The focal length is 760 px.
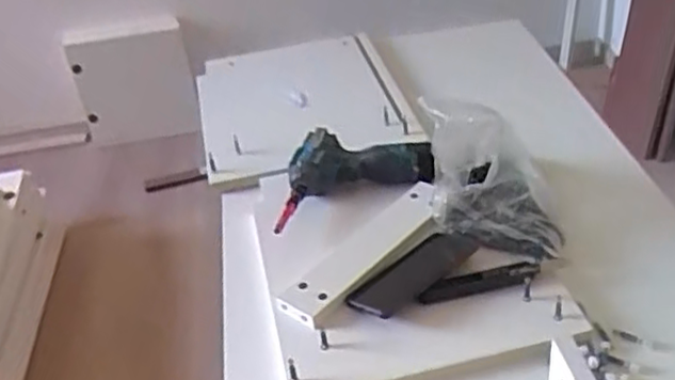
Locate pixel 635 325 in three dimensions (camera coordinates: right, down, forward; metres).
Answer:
(0.381, 0.172, 0.947)

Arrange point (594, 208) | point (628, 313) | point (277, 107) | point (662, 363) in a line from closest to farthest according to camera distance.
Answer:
1. point (662, 363)
2. point (628, 313)
3. point (594, 208)
4. point (277, 107)

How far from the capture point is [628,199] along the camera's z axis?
1.070 m

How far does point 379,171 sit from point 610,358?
17.91 inches

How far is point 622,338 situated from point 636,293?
0.131 m

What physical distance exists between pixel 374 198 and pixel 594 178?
0.336 m

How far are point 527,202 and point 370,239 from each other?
0.232m

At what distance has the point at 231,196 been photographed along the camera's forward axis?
47.13 inches

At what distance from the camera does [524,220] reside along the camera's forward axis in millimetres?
1009

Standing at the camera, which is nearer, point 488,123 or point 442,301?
point 442,301

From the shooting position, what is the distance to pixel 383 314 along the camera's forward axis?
0.874 m

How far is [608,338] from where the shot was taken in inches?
33.49

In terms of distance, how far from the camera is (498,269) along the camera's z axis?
3.104 feet

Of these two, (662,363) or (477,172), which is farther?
(477,172)

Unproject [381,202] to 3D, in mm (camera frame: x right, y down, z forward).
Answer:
(65, 18, 1115)

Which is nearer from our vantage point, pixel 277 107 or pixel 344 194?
pixel 344 194

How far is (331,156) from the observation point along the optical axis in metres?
1.171

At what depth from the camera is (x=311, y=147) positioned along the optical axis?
1153 millimetres

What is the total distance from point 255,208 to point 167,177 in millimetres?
1796

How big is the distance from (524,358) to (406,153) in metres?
0.418

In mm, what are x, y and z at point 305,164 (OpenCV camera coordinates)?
(-47, -37, 1139)

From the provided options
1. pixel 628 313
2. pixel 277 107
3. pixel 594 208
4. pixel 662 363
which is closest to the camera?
pixel 662 363

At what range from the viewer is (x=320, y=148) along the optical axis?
1.163m
